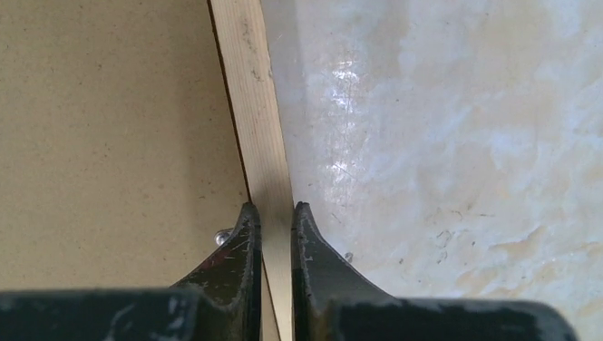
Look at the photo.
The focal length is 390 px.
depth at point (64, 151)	14.0 cm.
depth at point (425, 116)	16.1 cm.
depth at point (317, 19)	14.0 cm.
